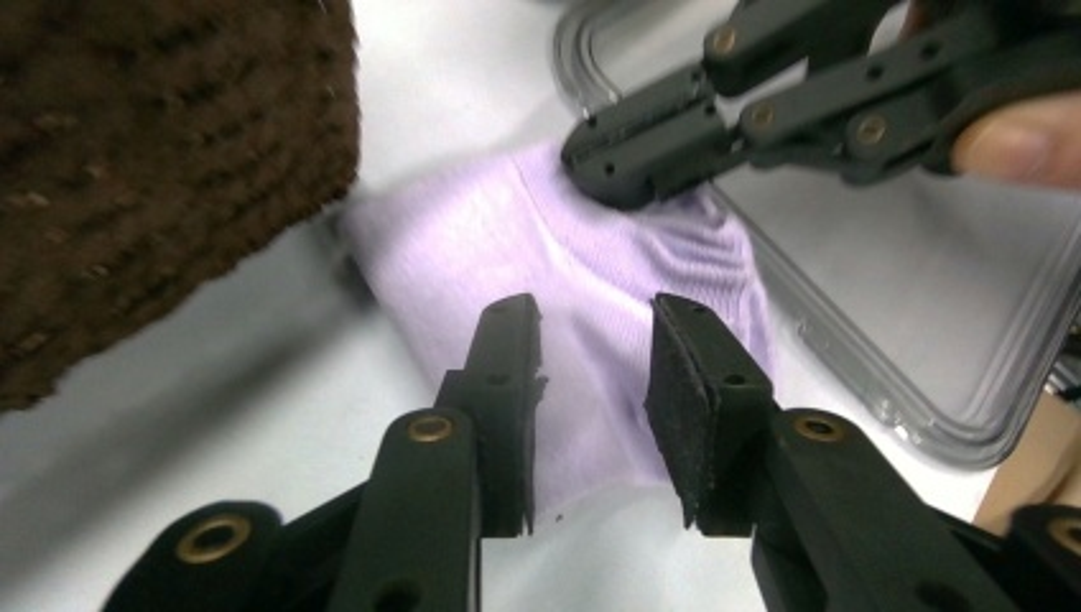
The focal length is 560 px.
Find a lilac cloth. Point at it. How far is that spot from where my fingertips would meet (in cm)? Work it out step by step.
Where the fingertips would meet: at (588, 342), depth ~ 11.4 cm
Lilac cloth: at (490, 233), depth ~ 11.9 cm
Ahead = object depth - fingertip depth = 11.9 - 11.4 = 0.5 cm
Right of the fingertips ~ -2.0 cm
Down from the fingertips ~ -2.3 cm
Total distance = sqrt(ahead**2 + right**2 + down**2) = sqrt(0.5**2 + (-2.0)**2 + (-2.3)**2) = 3.1 cm
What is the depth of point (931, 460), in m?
0.170
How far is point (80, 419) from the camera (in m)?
0.115
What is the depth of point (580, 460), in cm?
11.0
